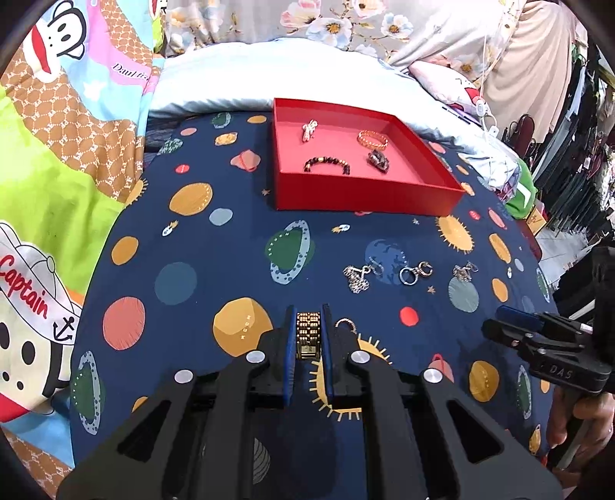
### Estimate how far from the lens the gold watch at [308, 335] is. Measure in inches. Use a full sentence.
The range from the camera to the gold watch at [308, 335] is 4.5 inches.

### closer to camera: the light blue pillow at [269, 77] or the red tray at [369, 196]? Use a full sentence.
Looking at the light blue pillow at [269, 77] and the red tray at [369, 196], the camera sits closer to the red tray.

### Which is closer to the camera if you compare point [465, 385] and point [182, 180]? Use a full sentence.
The nearer to the camera, of point [465, 385] and point [182, 180], is point [465, 385].

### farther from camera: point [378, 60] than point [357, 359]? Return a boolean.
True

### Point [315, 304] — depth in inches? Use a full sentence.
The range from the camera to point [315, 304] is 7.6 inches.

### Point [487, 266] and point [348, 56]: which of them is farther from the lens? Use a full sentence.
Ranking point [487, 266] and point [348, 56] by depth, the farther comes out as point [348, 56].

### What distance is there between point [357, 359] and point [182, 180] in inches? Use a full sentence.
Point [357, 359] and point [182, 180] sit about 11.0 inches from each other.

